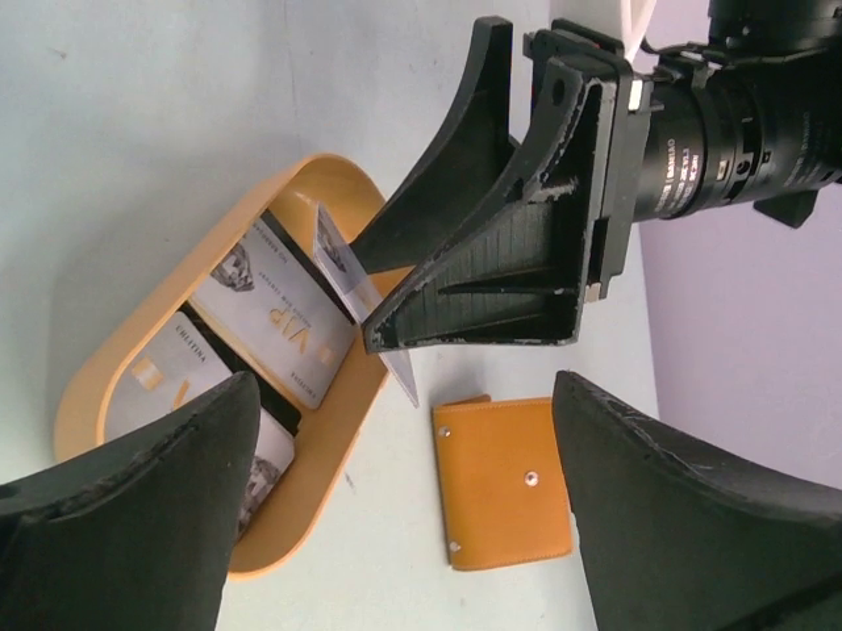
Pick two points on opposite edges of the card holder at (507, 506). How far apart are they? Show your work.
Actual size ≈ 10.3 cm
Opposite edges: (492, 403), (513, 564)
Apparent size = √((513 − 492)² + (564 − 403)²) = 162 px
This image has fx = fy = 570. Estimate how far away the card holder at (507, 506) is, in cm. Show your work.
Distance from the camera = focal length × actual size ÷ apparent size = 570 × 10.3 ÷ 162 = 36.2 cm
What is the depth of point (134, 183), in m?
0.234
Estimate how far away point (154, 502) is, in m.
0.089
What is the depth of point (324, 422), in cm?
27.1
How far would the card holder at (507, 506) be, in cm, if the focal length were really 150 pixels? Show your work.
Distance from the camera = focal length × actual size ÷ apparent size = 150 × 10.3 ÷ 162 = 9.5 cm
